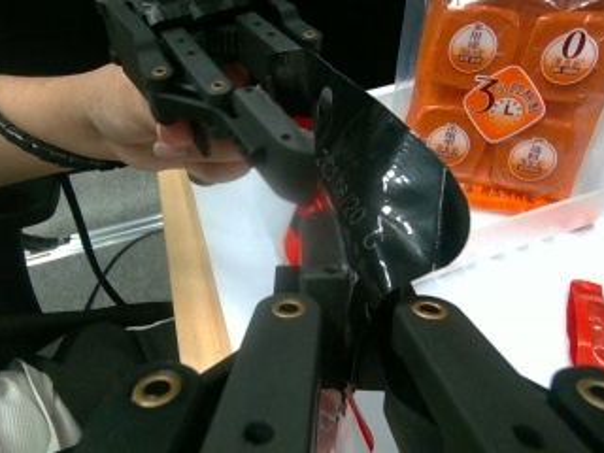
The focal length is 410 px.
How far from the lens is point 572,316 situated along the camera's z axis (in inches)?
10.87

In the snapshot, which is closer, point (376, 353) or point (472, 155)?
point (376, 353)

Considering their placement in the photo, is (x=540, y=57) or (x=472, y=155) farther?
(x=472, y=155)

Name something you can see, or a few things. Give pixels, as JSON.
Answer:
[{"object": "clear tray", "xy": [555, 214]}]

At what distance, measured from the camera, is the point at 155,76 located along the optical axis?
0.146m

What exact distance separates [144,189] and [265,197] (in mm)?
1308

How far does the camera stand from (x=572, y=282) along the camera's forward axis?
29.8 centimetres

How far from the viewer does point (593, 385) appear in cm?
5.8

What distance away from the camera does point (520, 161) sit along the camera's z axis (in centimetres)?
34.8

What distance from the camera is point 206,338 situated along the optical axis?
30.9 centimetres

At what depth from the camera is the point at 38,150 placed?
0.286 m

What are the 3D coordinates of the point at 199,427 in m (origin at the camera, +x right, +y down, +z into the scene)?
(-0.014, 0.027, 0.056)

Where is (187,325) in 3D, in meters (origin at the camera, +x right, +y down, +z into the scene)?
(-0.090, 0.078, 0.322)

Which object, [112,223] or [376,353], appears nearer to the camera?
[376,353]

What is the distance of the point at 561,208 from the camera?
1.000 ft

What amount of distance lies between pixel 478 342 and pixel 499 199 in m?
0.341

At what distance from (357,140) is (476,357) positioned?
63 millimetres

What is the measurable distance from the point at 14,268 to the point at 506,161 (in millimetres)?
512
